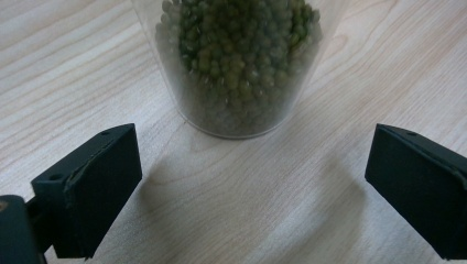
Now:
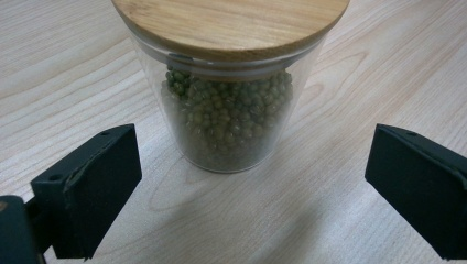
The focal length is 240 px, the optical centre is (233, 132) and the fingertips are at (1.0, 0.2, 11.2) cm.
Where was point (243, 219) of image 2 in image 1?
[260, 191]
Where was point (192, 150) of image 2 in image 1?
[197, 110]
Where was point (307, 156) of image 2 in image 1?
[333, 118]
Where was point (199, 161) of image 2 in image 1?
[206, 124]
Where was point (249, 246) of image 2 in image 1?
[268, 222]
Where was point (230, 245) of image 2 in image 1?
[246, 222]
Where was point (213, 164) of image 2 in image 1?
[222, 127]
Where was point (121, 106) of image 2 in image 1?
[112, 66]
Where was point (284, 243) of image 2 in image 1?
[310, 217]
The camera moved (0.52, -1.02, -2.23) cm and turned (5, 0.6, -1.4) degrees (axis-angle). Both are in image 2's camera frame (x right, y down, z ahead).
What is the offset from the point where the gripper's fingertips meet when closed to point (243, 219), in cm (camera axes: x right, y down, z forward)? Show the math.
In image 1: (260, 191)
Lens distortion: small
Corrected for the turn = (260, 191) rotated by (-5, -0.6, 1.4) degrees = (256, 214)
Parallax in x = 256 − 243 = 13 px
Pixels from centre = 256 − 233 = 23 px
Depth = (focal length × move right − pixels from centre × move ahead) / parallax = (240 × 0.52 − 23 × (-2.23)) / 13 = (124.8 − (-51.29)) / 13 = 176.09 / 13 = 13.5 cm
Right of the camera = (x − centre x) × depth / focal length = (243 − 233) × 13.5 / 240 = 0.6 cm
Down from the camera = (y − centre y) × depth / focal length = (219 − 132) × 13.5 / 240 = 4.9 cm
From the fingertips = (right, down, depth) − fingertips = (0.6, 4.9, 13.5) − (1.0, 0.2, 11.2) = (-0.4, 4.7, 2.3) cm
Would closing now pinch that exact spot? no
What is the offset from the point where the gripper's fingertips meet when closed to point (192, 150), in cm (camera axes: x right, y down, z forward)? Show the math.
In image 1: (197, 110)
Lens distortion: small
Corrected for the turn = (197, 110) rotated by (-5, -0.6, 1.4) degrees = (195, 130)
Parallax in y = 130 − 150 = -20 px
Pixels from centre = 130 − 132 = -2 px
Depth = (focal length × move down − pixels from centre × move ahead) / parallax = (240 × (-1.02) − (-2) × (-2.23)) / (-20) = (-244.8 − 4.46) / (-20) = -249.26 / (-20) = 12.5 cm
Right of the camera = (x − centre x) × depth / focal length = (192 − 233) × 12.5 / 240 = -2.1 cm
Down from the camera = (y − centre y) × depth / focal length = (150 − 132) × 12.5 / 240 = 0.9 cm
From the fingertips = (right, down, depth) − fingertips = (-2.1, 0.9, 12.5) − (1.0, 0.2, 11.2) = (-3.1, 0.7, 1.3) cm
Would closing now pinch that exact spot? maybe
